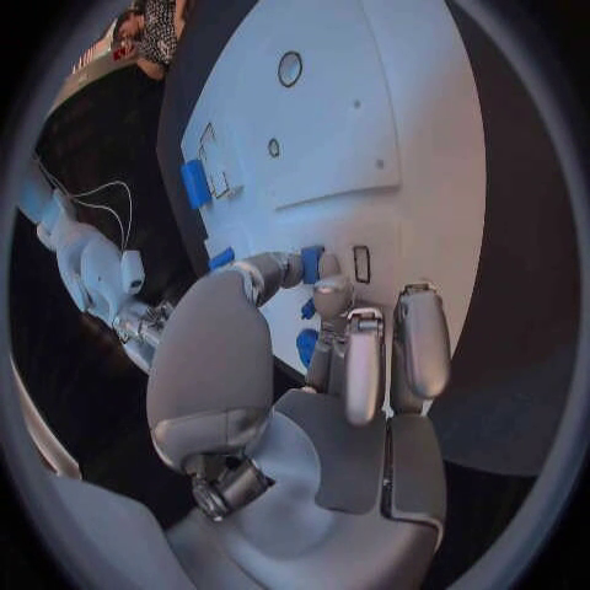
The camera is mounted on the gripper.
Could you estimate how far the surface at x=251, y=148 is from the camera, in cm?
I'd say 13.0 cm.

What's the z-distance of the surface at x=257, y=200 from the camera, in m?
Around 0.159 m.

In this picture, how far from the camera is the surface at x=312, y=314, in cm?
Looks like 17.2 cm.

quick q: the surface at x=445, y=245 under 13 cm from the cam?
Yes

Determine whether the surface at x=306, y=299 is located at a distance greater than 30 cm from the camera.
No

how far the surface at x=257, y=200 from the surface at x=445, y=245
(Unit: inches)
I get 6.5 in.

